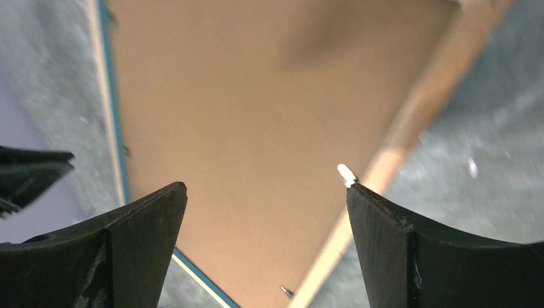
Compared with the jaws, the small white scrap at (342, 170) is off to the right.
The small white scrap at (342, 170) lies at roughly 0.210 m from the camera.
